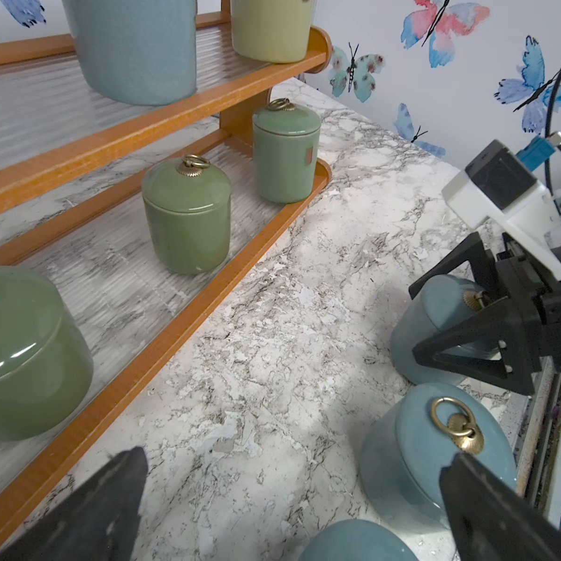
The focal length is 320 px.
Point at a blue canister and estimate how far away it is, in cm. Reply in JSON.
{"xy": [438, 423], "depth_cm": 18.4}
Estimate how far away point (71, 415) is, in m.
0.224
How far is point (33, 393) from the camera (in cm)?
17.6
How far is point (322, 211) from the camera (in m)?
0.446
